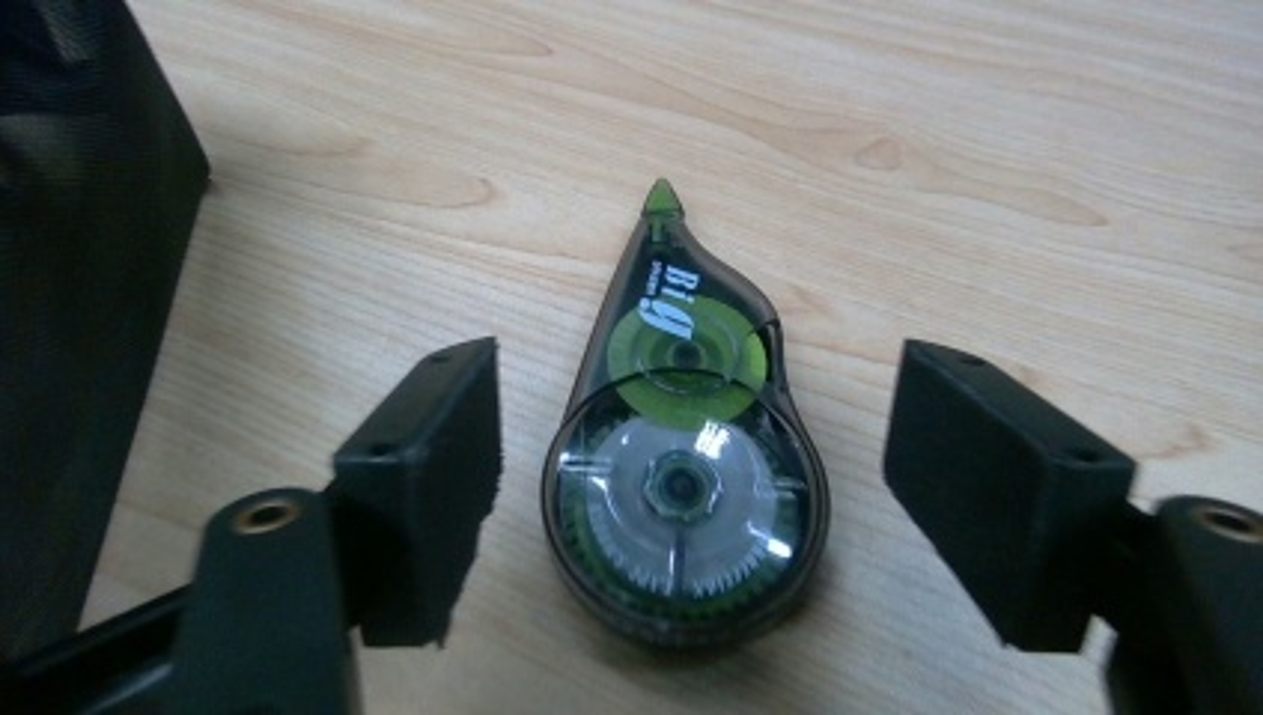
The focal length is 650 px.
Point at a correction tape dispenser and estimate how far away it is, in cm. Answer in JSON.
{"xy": [686, 487], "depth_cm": 11.0}
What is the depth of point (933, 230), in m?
0.16
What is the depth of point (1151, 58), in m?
0.20
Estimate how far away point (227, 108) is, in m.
0.19
